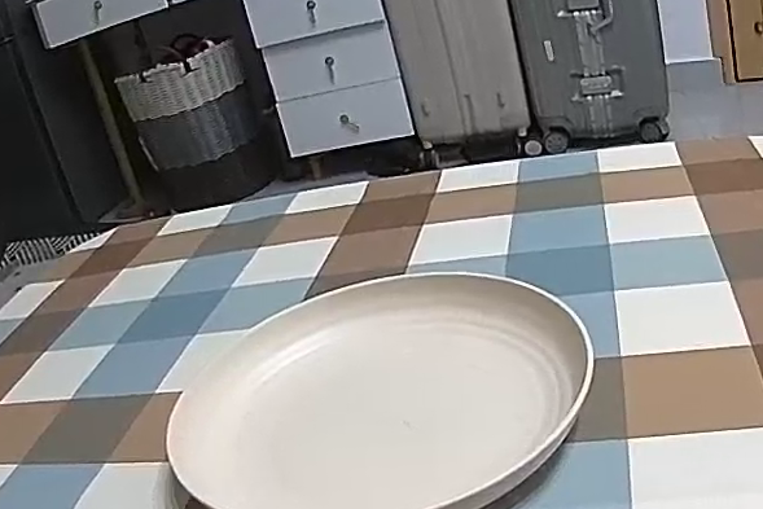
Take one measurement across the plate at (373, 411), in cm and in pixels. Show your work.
True span ≈ 19.5 cm
Edge pixels: (169, 462), (592, 357)
Apparent span = √((592 − 169)² + (462 − 357)²) = 436 px
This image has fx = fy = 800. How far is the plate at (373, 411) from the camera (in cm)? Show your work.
Depth = focal length × true span ÷ apparent span = 800 × 19.5 ÷ 436 = 35.8 cm
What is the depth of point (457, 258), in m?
0.52
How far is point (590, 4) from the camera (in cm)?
176.8
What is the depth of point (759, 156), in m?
0.56
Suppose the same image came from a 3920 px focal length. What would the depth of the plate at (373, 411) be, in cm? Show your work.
Depth = focal length × true span ÷ apparent span = 3920 × 19.5 ÷ 436 = 175.3 cm
